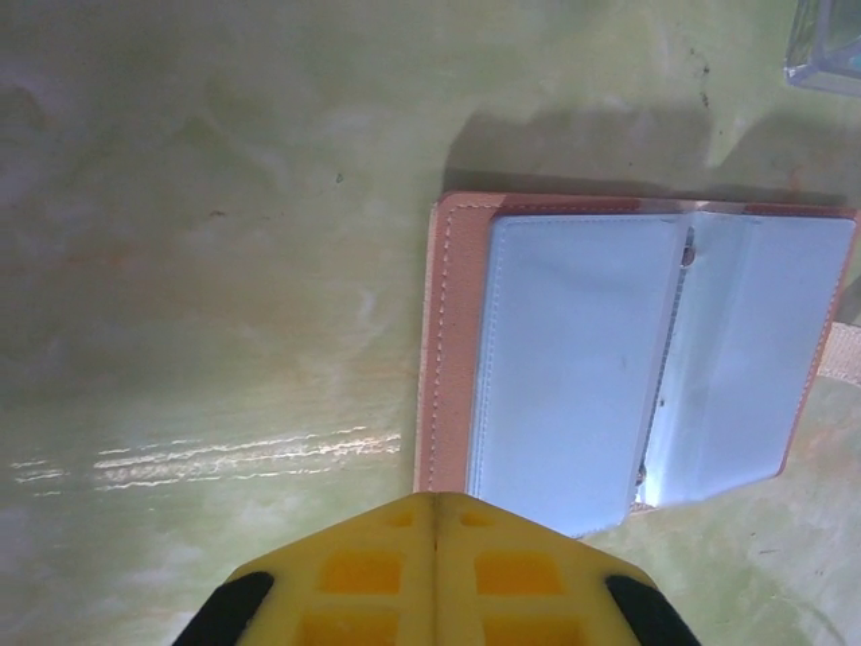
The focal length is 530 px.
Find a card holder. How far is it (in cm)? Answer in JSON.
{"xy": [620, 349], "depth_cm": 14.0}
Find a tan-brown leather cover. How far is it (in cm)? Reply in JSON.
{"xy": [462, 218], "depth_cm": 11.6}
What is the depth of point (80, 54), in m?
0.08
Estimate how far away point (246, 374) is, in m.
0.11
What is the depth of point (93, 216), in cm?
9.2
